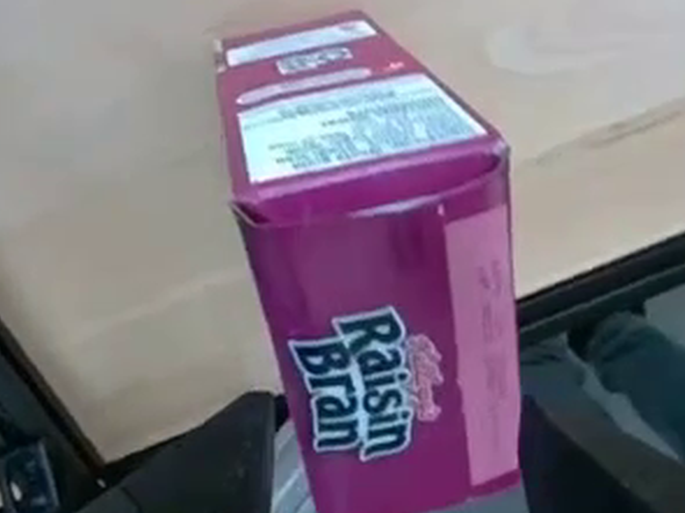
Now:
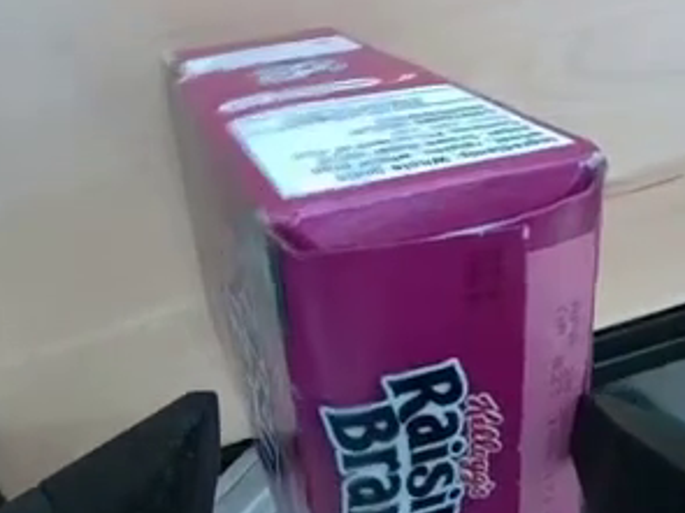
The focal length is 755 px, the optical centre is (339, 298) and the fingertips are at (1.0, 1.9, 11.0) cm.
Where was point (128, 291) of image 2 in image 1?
[189, 260]
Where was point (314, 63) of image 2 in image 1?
[329, 52]
